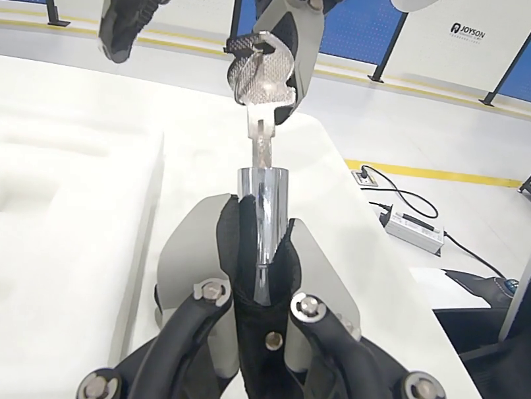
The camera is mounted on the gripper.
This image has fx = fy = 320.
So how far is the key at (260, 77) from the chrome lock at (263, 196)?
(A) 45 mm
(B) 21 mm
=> A
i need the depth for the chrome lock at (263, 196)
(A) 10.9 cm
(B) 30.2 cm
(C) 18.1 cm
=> A
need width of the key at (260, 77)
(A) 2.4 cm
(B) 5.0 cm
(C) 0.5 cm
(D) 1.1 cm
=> A
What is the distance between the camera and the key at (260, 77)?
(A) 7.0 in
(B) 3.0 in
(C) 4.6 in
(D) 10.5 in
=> C
